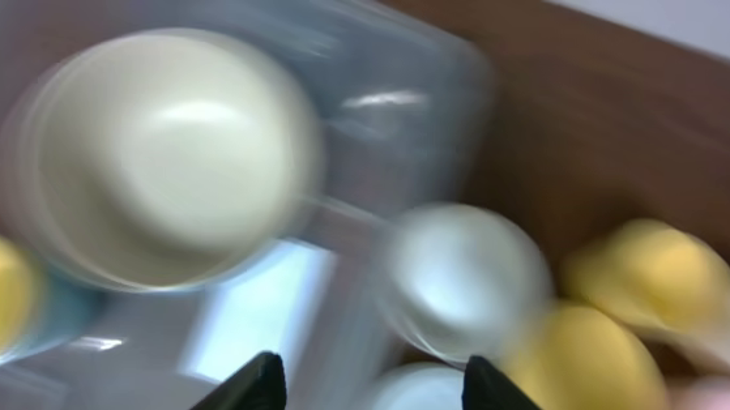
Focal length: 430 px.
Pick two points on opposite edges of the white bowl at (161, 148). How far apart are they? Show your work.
Real span ~ 17.4 cm
Edges: (85, 51), (233, 268)
Span in the image = sqrt((233 - 85)**2 + (268 - 51)**2) = 263 px
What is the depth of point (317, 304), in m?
0.351
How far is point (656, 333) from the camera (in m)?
0.388
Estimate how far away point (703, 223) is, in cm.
42.2
